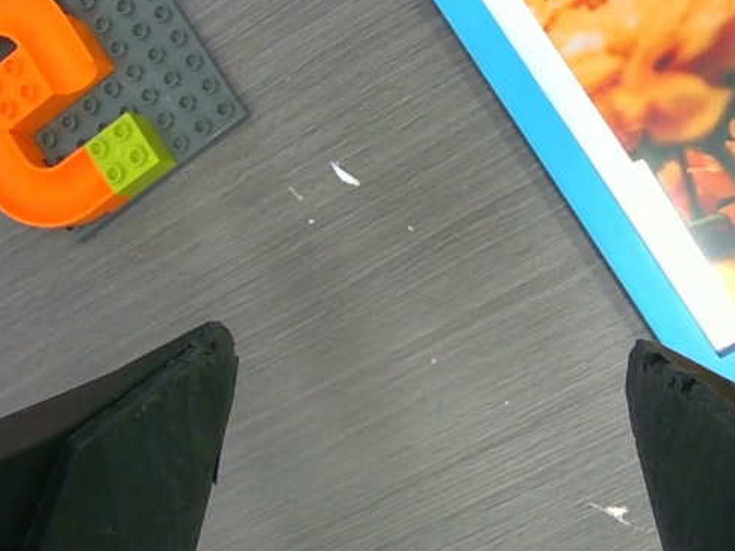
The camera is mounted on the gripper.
end effector tip to the orange curved toy block near (8, 93) distance: 33 centimetres
side shift to align with the small green brick near (129, 155): left: 16 centimetres
required lateral move for the grey studded plate near (167, 73): left
the small green brick near (129, 155) distance from lens: 34 centimetres
